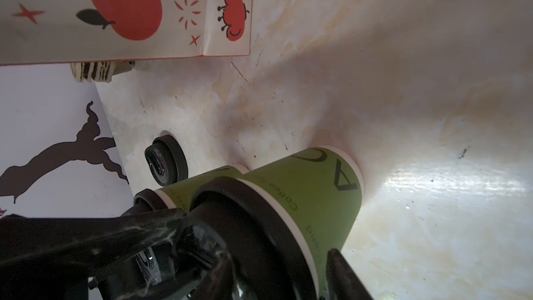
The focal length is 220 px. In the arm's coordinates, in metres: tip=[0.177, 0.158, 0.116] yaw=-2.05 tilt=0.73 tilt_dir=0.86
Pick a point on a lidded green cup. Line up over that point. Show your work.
Lidded green cup: at (315, 194)
Spot straight below the gripper: (277, 262)
Gap right in the picture ≈ -0.005 m, after correcting for the viewing angle (in raw pixels, the point is right of the landing spot)
Gap up in the picture ≈ 0.011 m
Picture right, in the arm's axes = (cos(yaw), sin(yaw)) = (cos(-2.05), sin(-2.05)) = (-0.461, -0.887)
Picture up, in the arm's axes = (-sin(yaw), cos(yaw)) = (0.887, -0.461)
Move = gap right × picture right + gap up × picture up = -0.005 × (-0.461, -0.887) + 0.011 × (0.887, -0.461) = (0.012, -0.001) m
Target = tip + move = (0.177, 0.158) + (0.012, -0.001) = (0.189, 0.157) m
Length of the move = √(0.012² + (-0.001)²) = 0.012 m
Already lined up (within 0.02 m)? 0.012 < 0.02, so yes
